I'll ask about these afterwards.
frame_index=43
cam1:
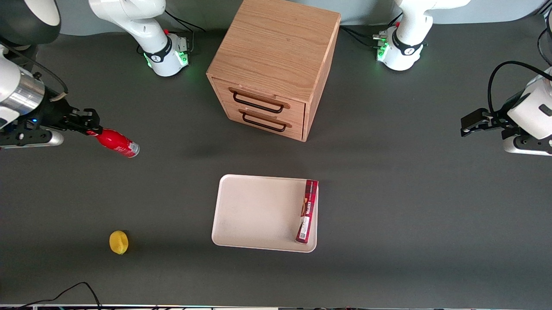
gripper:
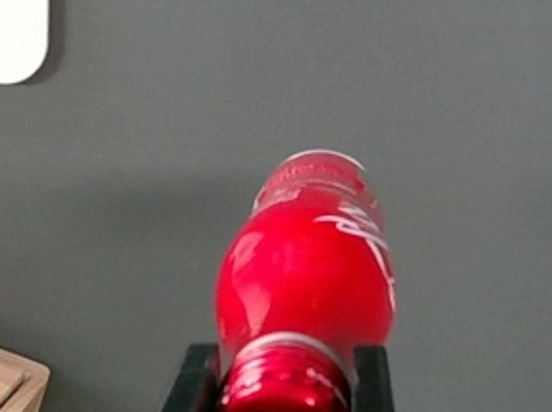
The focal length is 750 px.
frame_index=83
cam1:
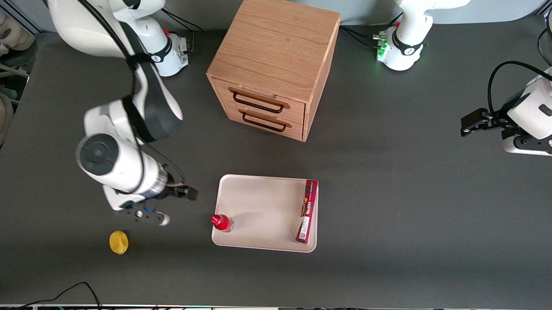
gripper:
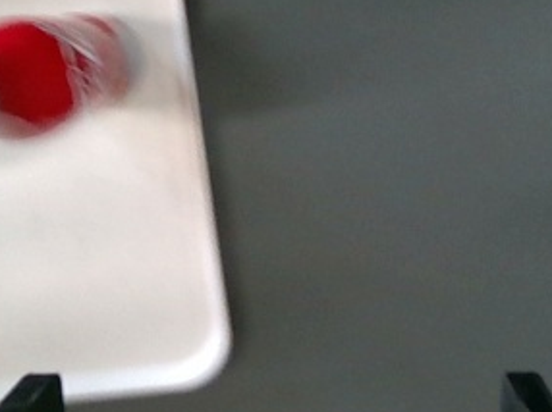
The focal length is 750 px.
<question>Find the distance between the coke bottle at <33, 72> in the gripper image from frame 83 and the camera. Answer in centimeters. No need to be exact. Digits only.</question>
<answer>28</answer>
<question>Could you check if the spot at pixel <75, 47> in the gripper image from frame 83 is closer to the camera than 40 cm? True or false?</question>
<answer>true</answer>
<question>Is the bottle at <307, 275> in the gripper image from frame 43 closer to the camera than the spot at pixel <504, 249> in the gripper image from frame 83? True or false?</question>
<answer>true</answer>
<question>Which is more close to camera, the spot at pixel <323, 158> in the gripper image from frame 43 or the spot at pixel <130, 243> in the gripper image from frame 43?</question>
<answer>spot at pixel <323, 158> in the gripper image from frame 43</answer>
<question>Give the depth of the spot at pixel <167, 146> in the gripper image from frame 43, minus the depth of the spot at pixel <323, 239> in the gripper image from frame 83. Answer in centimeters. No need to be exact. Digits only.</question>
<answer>15</answer>
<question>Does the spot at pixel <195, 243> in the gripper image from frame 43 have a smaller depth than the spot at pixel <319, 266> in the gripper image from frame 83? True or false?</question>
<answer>false</answer>
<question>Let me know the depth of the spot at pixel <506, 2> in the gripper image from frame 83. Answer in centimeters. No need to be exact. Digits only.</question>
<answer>39</answer>
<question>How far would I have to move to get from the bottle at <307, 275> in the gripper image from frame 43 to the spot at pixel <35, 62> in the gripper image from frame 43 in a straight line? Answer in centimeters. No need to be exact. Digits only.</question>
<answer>44</answer>
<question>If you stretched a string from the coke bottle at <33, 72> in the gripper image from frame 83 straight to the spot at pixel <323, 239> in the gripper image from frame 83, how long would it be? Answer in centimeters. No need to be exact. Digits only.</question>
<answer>20</answer>
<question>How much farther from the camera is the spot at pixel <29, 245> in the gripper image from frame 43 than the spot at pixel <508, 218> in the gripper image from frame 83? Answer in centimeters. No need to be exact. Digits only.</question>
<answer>19</answer>
